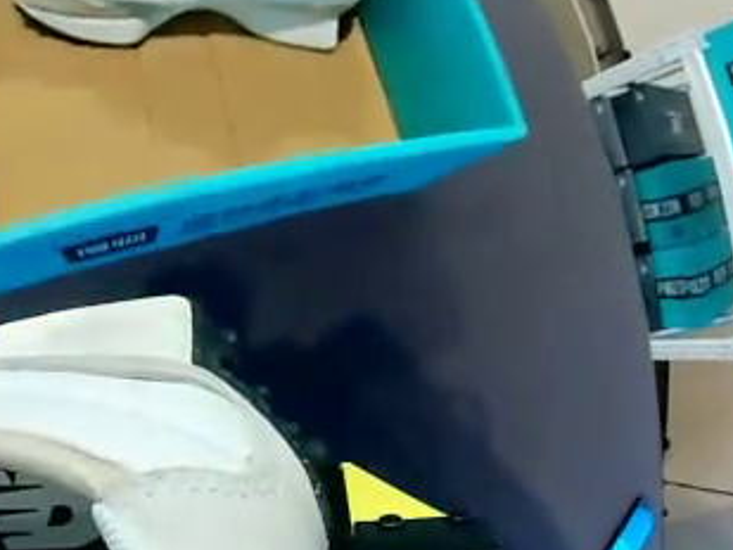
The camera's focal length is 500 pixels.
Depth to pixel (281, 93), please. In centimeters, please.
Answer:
approx. 38.4 cm
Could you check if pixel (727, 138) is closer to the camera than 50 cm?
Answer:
no
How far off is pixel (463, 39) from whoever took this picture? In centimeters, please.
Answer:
approx. 33.0 cm
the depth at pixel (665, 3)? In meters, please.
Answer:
approx. 1.649 m
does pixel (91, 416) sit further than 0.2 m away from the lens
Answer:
no
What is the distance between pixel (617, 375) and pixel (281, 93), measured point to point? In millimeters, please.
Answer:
approx. 491 mm
